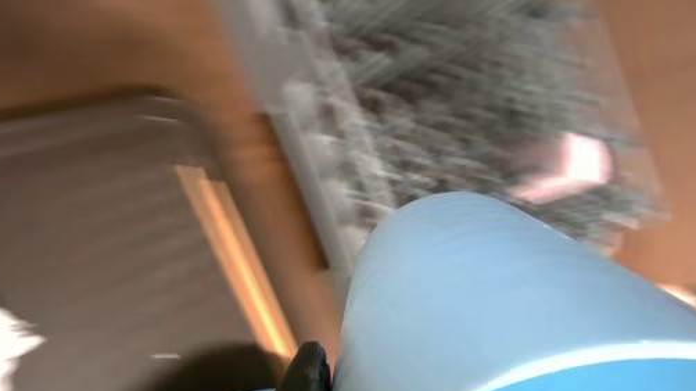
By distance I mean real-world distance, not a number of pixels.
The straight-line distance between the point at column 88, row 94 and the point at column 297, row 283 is 21.5 centimeters.
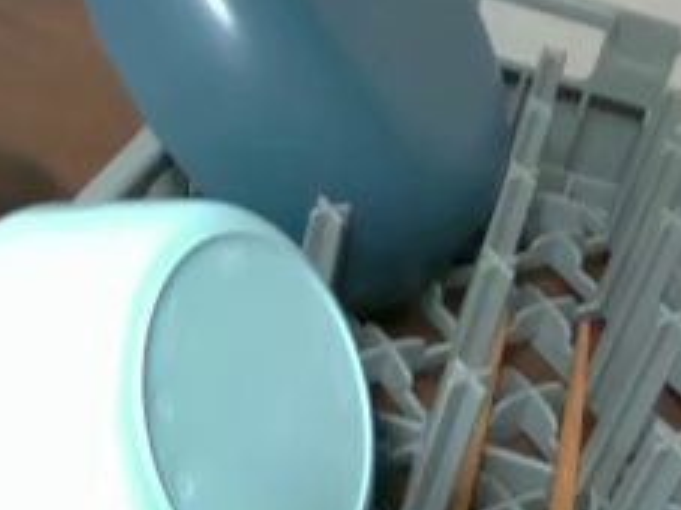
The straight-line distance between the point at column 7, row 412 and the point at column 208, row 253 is 5.2 centimeters.
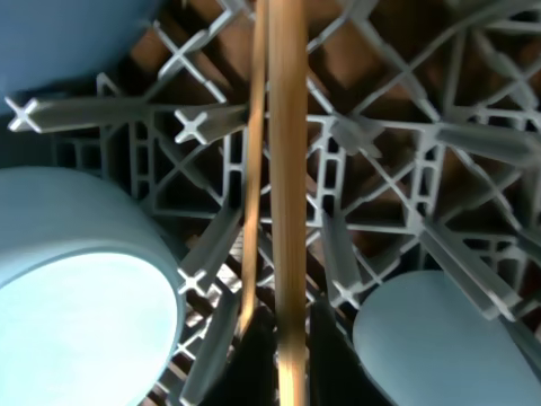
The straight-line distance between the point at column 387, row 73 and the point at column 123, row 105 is 12.5 centimeters.
